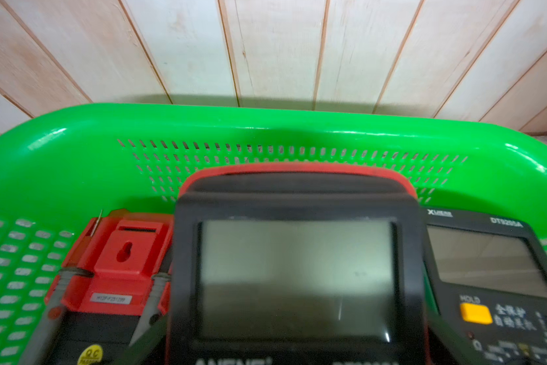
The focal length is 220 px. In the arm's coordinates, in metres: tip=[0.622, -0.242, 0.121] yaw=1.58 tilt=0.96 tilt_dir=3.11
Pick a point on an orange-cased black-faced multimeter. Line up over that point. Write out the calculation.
Orange-cased black-faced multimeter: at (297, 284)
Where the gripper would land: (297, 306)
Offset right in the picture: about -0.002 m
Offset up in the picture: about 0.004 m
Picture right, in the arm's axes = (cos(yaw), sin(yaw)) = (cos(1.58), sin(1.58)) = (-0.009, 1.000)
Picture up, in the arm's axes = (-sin(yaw), cos(yaw)) = (-1.000, -0.009)
Move = offset right * picture right + offset up * picture up = -0.002 * (-0.009, 1.000) + 0.004 * (-1.000, -0.009) = (-0.004, -0.002) m
New position = tip + move = (0.622, -0.242) + (-0.004, -0.002) = (0.618, -0.244) m
Length of the move = sqrt((-0.004)^2 + (-0.002)^2) = 0.004 m
Lined up to begin with (within 0.02 m)? 0.004 < 0.02, so yes
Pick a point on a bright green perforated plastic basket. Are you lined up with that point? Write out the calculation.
Bright green perforated plastic basket: at (93, 158)
Where the gripper would land: (297, 306)
Offset right in the picture: about -0.134 m
Offset up in the picture: about 0.082 m
Picture right, in the arm's axes = (cos(yaw), sin(yaw)) = (cos(1.58), sin(1.58)) = (-0.009, 1.000)
Picture up, in the arm's axes = (-sin(yaw), cos(yaw)) = (-1.000, -0.009)
Move = offset right * picture right + offset up * picture up = -0.134 * (-0.009, 1.000) + 0.082 * (-1.000, -0.009) = (-0.081, -0.135) m
New position = tip + move = (0.622, -0.242) + (-0.081, -0.135) = (0.541, -0.377) m
Length of the move = sqrt((-0.081)^2 + (-0.135)^2) = 0.157 m
Lined up (within 0.02 m)? 0.157 >= 0.02, so no
